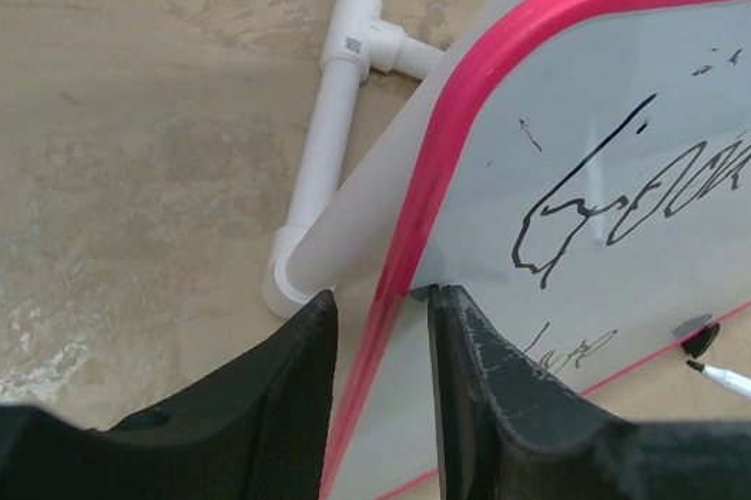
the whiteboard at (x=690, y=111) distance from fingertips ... 8.4 cm
